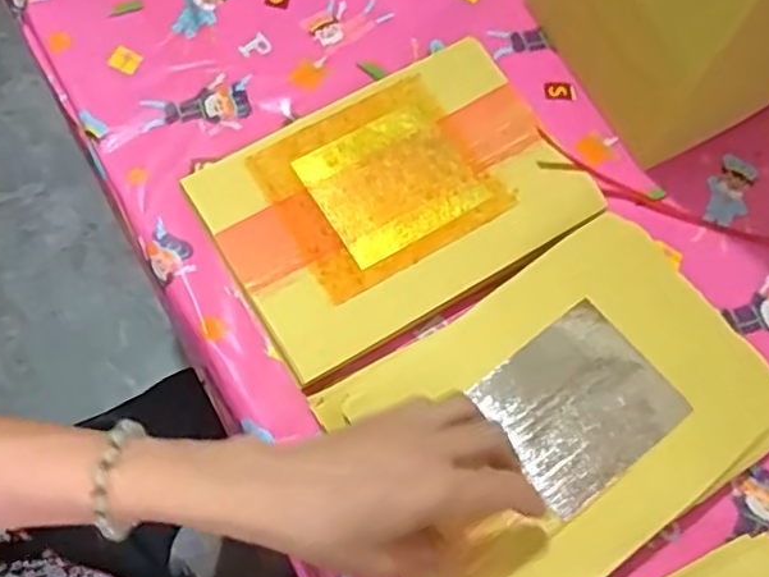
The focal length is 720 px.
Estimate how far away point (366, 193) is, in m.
0.473
